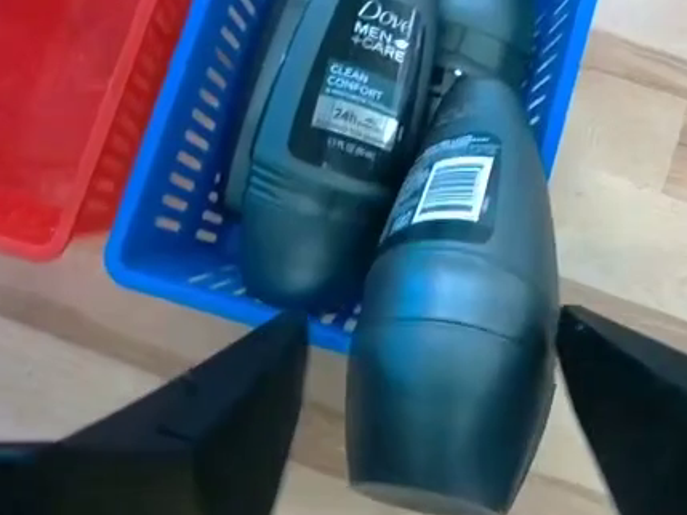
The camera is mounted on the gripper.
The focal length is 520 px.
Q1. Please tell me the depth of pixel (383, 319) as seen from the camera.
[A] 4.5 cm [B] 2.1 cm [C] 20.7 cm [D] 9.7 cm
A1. D

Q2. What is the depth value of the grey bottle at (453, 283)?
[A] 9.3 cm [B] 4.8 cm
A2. A

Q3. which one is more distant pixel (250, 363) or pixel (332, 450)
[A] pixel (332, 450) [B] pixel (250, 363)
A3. A

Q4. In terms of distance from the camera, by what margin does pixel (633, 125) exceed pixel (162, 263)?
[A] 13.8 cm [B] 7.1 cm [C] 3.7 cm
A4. C

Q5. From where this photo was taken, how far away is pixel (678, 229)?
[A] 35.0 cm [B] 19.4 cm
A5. B

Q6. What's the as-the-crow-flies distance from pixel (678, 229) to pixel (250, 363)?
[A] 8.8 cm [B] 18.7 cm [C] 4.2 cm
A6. B

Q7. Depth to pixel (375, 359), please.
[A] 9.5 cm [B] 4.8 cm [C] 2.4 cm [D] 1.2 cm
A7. A

